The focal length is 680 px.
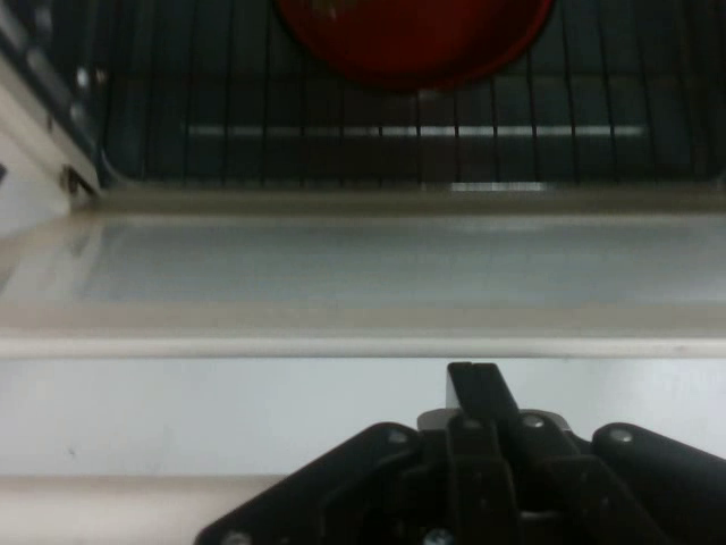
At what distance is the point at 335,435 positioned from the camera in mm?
399

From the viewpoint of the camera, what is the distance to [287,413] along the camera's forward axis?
1.318 feet

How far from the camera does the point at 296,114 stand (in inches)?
17.51

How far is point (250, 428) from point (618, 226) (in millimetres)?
256

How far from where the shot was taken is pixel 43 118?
0.327 meters

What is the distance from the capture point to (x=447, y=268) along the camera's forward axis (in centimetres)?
42.4

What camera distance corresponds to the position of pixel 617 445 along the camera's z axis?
0.428 feet

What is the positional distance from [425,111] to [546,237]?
0.367ft

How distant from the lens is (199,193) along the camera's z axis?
1.390ft

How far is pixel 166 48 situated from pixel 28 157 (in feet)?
0.478

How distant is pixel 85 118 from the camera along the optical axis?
38.3cm

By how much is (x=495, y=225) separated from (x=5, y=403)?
1.019 feet

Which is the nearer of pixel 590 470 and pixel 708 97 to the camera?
pixel 590 470

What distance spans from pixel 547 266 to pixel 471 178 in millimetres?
72

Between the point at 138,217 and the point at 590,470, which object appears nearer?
the point at 590,470

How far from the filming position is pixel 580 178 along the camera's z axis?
434 millimetres

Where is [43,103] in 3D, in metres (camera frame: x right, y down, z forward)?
(-0.151, -0.079, 0.326)

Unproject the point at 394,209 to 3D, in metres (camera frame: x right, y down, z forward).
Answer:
(0.019, -0.039, 0.427)

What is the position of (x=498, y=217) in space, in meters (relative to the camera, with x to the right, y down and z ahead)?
(0.084, -0.034, 0.427)

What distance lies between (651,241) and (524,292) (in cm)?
8.6

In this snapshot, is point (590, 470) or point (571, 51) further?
point (571, 51)
